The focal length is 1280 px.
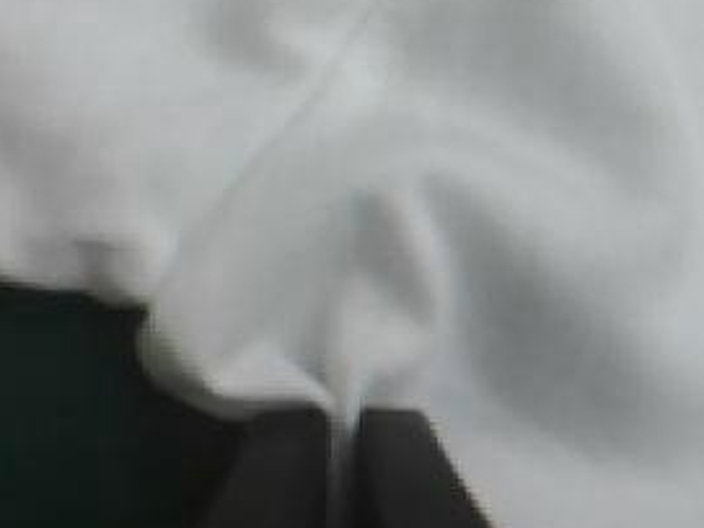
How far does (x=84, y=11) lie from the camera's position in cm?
12.1

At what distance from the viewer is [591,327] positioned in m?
0.124

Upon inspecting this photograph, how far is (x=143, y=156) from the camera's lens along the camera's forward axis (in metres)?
0.120

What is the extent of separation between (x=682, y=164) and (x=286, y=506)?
0.055 m

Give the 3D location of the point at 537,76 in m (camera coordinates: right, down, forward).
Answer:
(0.018, -0.019, 0.125)

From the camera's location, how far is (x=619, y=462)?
0.126m

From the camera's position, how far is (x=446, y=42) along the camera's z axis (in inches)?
5.01

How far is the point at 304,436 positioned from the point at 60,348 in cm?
2.7

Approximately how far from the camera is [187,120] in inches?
4.79

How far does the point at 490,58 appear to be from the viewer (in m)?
0.126

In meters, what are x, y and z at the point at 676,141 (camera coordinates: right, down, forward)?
(0.032, -0.012, 0.127)

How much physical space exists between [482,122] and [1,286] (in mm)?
49

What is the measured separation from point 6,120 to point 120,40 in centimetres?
1.3

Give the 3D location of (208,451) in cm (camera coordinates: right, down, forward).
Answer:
(-1.4, 1.8, 12.4)

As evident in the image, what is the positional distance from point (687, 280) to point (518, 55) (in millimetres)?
28

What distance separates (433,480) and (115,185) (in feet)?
0.136

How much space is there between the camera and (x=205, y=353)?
11.9 centimetres

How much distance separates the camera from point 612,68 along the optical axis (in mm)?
124
